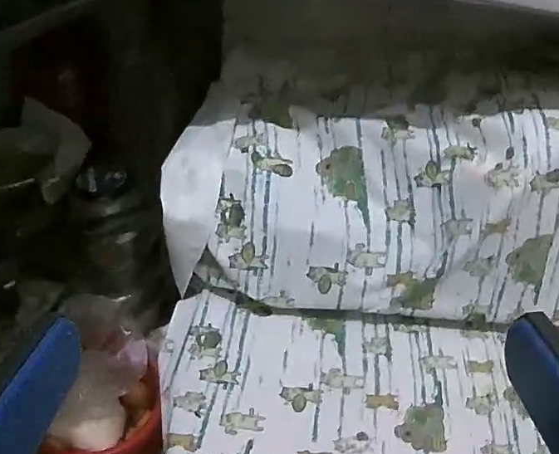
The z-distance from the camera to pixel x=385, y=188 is 67.1 cm.
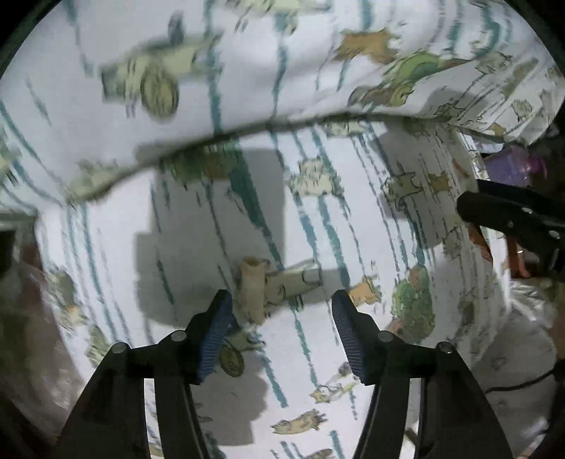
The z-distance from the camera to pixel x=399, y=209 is 17.4 cm.
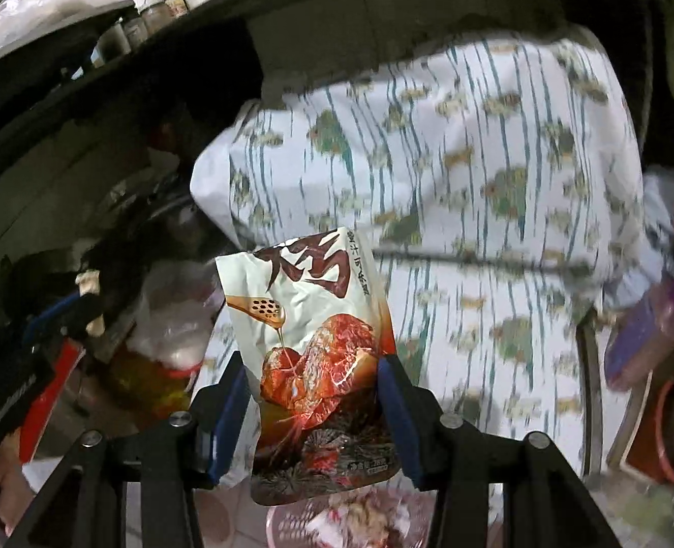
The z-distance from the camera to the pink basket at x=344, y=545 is 36.5 cm.
